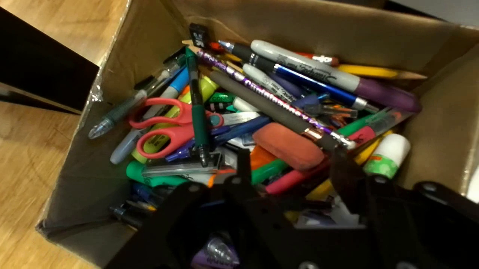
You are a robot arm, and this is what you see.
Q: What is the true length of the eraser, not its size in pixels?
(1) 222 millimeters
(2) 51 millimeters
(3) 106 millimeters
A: (2)
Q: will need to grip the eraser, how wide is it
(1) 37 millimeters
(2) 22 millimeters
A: (2)
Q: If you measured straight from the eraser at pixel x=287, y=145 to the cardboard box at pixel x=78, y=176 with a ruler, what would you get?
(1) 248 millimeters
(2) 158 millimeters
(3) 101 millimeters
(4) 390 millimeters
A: (2)
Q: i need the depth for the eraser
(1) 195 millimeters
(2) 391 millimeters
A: (1)
